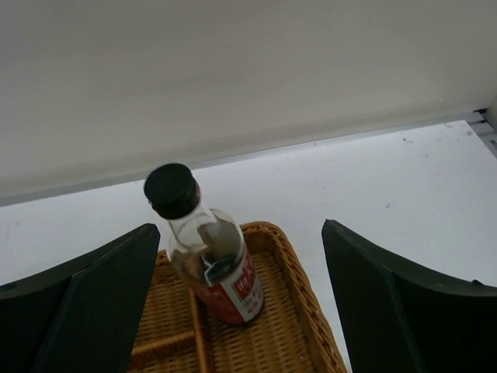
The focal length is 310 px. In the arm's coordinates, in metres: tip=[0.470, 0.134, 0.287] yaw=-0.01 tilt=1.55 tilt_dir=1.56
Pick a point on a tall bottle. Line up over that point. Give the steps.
Tall bottle: pixel (207, 252)
Where the gripper would land: (279, 344)
Offset right in the image ≈ -0.037 m
Offset up in the image ≈ 0.029 m
Image right, in the arm's axes = (cos(yaw), sin(yaw)) = (cos(-0.01), sin(-0.01)) = (1.000, -0.010)
Image up, in the arm's axes = (-sin(yaw), cos(yaw)) = (0.010, 1.000)
Move = offset right × image right + offset up × image up = -0.037 × (1.000, -0.010) + 0.029 × (0.010, 1.000) = (-0.037, 0.029) m
Goal = tip + move = (0.470, 0.134) + (-0.037, 0.029) = (0.433, 0.163) m
Length of the move = √((-0.037)² + 0.029²) = 0.047 m
Already lined up (within 0.02 m)? 0.047 ≥ 0.02, so no
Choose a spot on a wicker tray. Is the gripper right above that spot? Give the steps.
Wicker tray: pixel (182, 338)
Where the gripper would land: (279, 344)
Offset right in the image ≈ -0.098 m
Offset up in the image ≈ 0.000 m
Image right, in the arm's axes = (cos(yaw), sin(yaw)) = (cos(-0.01), sin(-0.01)) = (1.000, -0.010)
Image up, in the arm's axes = (-sin(yaw), cos(yaw)) = (0.010, 1.000)
Move = offset right × image right + offset up × image up = -0.098 × (1.000, -0.010) + 0.000 × (0.010, 1.000) = (-0.098, 0.001) m
Goal = tip + move = (0.470, 0.134) + (-0.098, 0.001) = (0.372, 0.135) m
Length of the move = √((-0.098)² + 0.001²) = 0.098 m
Lined up (within 0.02 m)? 0.098 ≥ 0.02, so no
